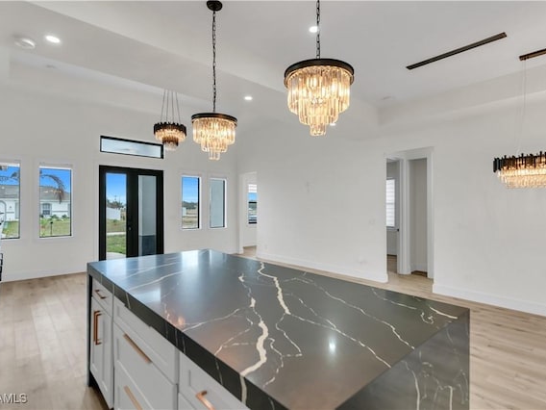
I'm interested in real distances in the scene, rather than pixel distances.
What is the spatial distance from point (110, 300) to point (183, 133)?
3359 millimetres

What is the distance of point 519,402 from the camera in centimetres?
216

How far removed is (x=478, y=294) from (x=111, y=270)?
4.81 meters

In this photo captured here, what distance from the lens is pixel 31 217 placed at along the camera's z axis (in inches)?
218

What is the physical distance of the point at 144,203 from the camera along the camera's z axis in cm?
704

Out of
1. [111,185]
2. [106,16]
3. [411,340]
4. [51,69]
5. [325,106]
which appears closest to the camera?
[411,340]

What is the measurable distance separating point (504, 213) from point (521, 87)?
1640 mm

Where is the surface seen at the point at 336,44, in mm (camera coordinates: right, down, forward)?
(655, -1646, 3109)

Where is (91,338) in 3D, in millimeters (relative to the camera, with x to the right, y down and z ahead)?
(-1368, 1004, 2251)

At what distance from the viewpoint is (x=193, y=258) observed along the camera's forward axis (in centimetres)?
259

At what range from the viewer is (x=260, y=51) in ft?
10.6

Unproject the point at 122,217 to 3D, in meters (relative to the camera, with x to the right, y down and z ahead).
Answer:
(-3.38, 0.27, 6.71)

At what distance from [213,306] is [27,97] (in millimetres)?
6419

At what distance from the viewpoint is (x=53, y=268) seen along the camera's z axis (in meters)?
5.76

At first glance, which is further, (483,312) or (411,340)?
(483,312)

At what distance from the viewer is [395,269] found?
670cm

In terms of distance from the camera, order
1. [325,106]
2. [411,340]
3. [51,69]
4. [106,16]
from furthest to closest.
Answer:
[51,69] > [106,16] > [325,106] > [411,340]

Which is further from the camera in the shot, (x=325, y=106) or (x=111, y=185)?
(x=111, y=185)

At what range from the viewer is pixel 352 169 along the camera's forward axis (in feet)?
19.6

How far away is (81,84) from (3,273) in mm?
3741

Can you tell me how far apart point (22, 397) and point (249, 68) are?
350 cm

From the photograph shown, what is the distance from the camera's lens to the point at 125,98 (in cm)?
637

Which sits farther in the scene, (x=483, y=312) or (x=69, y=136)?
(x=69, y=136)
